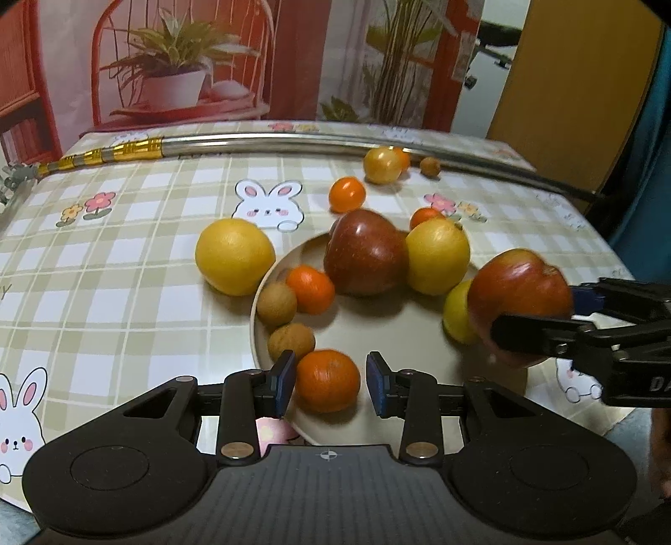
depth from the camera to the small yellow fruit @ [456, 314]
20.2 cm

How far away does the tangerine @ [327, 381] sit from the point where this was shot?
14.6 cm

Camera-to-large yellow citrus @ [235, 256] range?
19.4 cm

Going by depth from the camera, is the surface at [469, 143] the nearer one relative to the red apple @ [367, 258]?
nope

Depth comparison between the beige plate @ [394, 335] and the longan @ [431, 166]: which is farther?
the longan

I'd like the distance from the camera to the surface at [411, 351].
20.9 cm

